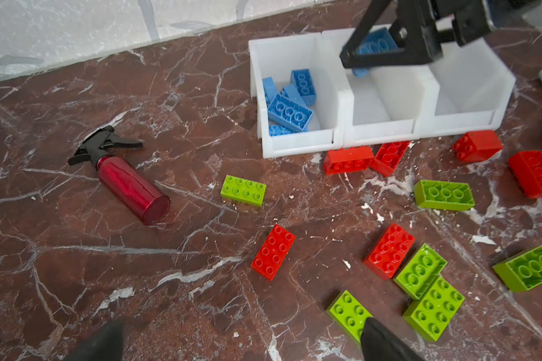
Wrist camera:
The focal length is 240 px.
**Question:** Which direction, left or right, in the image should the red lego at (272, 252) be carried to place it onto the red spray bottle at (131, 185)?
**Answer:** left

**Question:** In a horizontally flipped copy of this photo, which side of the red lego at (272, 252) would the red spray bottle at (131, 185) be on: left or right?
**Answer:** right

**Question:** Viewing this photo on a small screen that starts at the top and scrolls down, which of the red spray bottle at (131, 185) or the red lego at (272, 252) comes into view last?
**Answer:** the red lego

